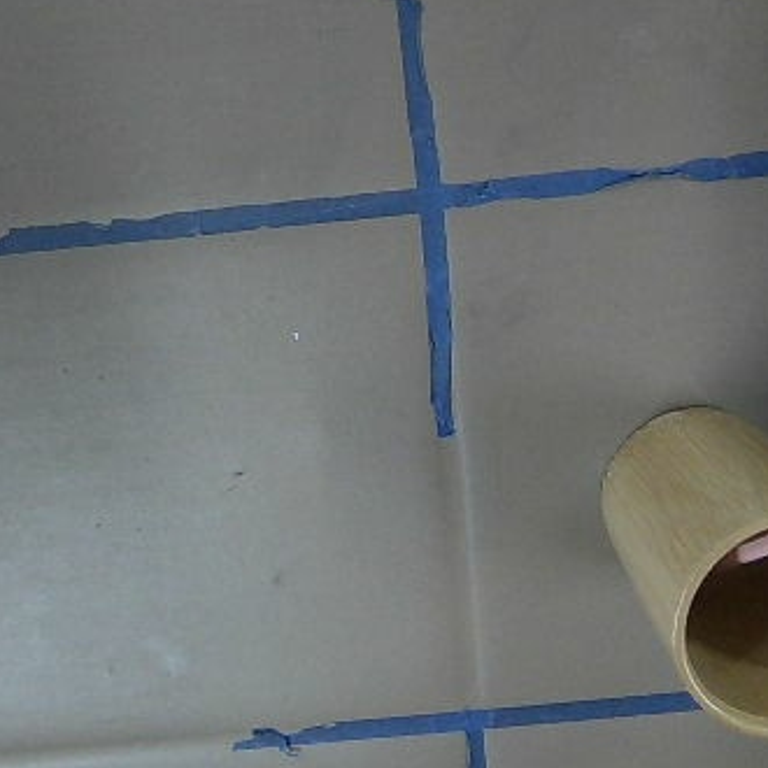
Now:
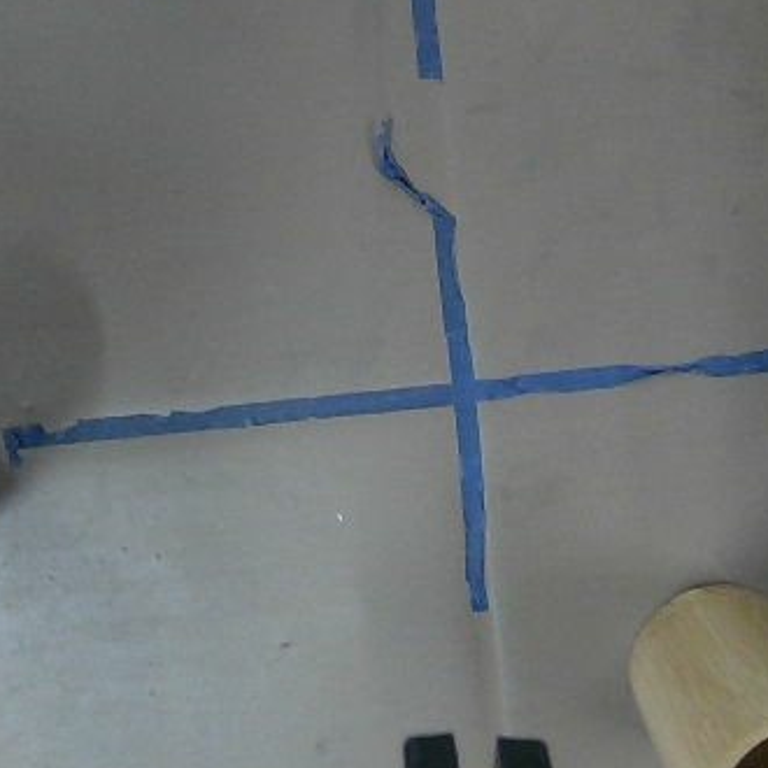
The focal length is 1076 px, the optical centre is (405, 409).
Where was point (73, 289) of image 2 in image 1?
[0, 81]
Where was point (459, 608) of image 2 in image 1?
[424, 433]
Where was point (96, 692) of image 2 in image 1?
[40, 524]
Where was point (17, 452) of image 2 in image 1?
out of view
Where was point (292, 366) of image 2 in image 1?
[242, 168]
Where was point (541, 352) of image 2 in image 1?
[513, 153]
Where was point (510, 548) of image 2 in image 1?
[478, 368]
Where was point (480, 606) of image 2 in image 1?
[446, 430]
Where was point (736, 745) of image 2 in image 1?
[714, 547]
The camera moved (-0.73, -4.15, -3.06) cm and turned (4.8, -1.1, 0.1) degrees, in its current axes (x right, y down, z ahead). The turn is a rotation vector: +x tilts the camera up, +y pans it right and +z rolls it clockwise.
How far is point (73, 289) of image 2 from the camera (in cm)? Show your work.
Same point in image 1: (0, 81)
Lens distortion: small
Without the rotation = (0, 81) rotated by (-4.8, 1.1, -0.1) degrees = (31, 180)
Parallax in y = 180 - 289 = -109 px
Pixels from centre = 180 - 409 = -229 px
Depth = (focal length * move down - pixels from centre * move ahead) / parallax = (1076 * (-4.15) - (-229) * (-3.06)) / (-109) = (-4465.4 - 700.74) / (-109) = -5166.14 / (-109) = 47.4 cm
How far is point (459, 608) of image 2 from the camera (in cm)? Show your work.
Same point in image 1: (424, 433)
Lens distortion: small
Without the rotation = (424, 433) rotated by (-4.8, 1.1, -0.1) degrees = (445, 524)
Parallax in y = 524 - 608 = -84 px
Pixels from centre = 524 - 409 = 115 px
Depth = (focal length * move down - pixels from centre * move ahead) / parallax = (1076 * (-4.15) - 115 * (-3.06)) / (-84) = (-4465.4 - (-351.9)) / (-84) = -4113.5 / (-84) = 49.0 cm
